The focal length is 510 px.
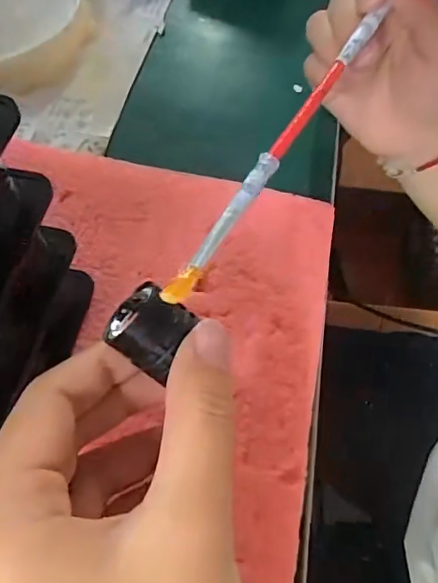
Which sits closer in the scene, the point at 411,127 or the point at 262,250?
the point at 262,250

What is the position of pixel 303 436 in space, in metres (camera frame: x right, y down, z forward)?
(0.033, 0.054, 0.203)

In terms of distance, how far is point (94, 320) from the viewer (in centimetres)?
22.4

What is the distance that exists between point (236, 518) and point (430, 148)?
0.215 m

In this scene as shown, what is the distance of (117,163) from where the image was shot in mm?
260

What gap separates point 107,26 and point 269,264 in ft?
0.674

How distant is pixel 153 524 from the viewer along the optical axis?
128 mm

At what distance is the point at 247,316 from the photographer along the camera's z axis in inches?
8.77

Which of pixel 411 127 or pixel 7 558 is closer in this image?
pixel 7 558

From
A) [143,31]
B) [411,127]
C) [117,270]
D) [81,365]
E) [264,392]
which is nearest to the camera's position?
[81,365]

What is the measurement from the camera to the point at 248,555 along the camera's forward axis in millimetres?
187

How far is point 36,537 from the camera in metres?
0.128

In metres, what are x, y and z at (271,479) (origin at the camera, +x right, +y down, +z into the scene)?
(0.019, 0.067, 0.196)

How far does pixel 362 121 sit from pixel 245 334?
144mm

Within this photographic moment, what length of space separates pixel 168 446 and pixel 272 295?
0.105m

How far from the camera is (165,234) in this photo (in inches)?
9.64

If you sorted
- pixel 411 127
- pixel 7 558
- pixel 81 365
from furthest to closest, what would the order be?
pixel 411 127, pixel 81 365, pixel 7 558

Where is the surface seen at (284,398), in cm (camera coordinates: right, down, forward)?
(2.6, 4.1, 20.9)

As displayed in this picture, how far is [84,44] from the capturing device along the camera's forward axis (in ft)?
0.991

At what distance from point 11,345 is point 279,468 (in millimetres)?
105

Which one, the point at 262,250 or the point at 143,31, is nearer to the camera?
the point at 262,250

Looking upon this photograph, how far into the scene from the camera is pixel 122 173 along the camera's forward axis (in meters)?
0.257

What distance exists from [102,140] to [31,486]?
0.633 ft
